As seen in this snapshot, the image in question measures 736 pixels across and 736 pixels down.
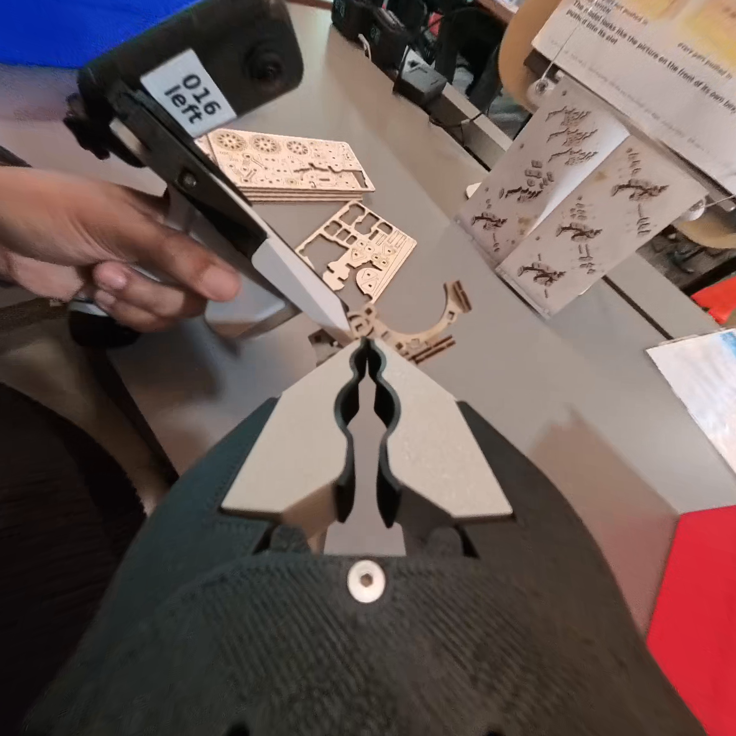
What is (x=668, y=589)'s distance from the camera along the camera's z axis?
0.24 meters

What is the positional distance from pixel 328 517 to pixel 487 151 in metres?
0.68

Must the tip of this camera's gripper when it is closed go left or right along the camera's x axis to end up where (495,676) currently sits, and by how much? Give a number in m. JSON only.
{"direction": "right", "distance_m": 0.017}

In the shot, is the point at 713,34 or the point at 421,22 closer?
the point at 713,34

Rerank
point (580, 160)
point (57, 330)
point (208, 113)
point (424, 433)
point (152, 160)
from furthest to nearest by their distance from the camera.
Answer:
point (580, 160)
point (57, 330)
point (208, 113)
point (152, 160)
point (424, 433)

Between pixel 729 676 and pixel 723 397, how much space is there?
39.4 cm

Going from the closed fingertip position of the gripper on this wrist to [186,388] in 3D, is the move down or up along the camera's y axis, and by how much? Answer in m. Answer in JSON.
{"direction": "down", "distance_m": 0.028}

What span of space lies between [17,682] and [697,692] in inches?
13.33

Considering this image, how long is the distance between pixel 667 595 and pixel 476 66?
8.157 feet

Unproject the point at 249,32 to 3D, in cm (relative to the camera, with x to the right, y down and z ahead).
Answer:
(-5.7, -16.2, 14.9)

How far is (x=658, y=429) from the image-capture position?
0.35m

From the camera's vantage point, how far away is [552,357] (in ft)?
1.14

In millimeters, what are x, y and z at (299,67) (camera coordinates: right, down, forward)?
(-38, -167, 172)

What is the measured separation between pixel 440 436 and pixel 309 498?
3.7cm

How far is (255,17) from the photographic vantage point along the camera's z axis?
0.478ft

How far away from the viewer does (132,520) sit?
18.1cm

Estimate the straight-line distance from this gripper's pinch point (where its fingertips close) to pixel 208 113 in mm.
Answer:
162

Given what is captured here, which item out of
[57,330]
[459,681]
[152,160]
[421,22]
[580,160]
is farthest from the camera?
[421,22]

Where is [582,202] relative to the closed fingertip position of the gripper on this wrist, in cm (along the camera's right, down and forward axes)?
(22.6, -16.0, 17.2)

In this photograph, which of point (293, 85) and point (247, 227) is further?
point (293, 85)

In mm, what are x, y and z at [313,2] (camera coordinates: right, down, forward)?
(-109, -726, 614)

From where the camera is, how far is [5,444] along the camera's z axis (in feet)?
0.50

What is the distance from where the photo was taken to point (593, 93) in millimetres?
308

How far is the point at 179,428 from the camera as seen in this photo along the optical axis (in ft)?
0.64

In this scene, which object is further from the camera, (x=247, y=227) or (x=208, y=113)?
(x=208, y=113)

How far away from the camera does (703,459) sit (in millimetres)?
346

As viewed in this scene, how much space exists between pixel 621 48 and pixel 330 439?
456mm
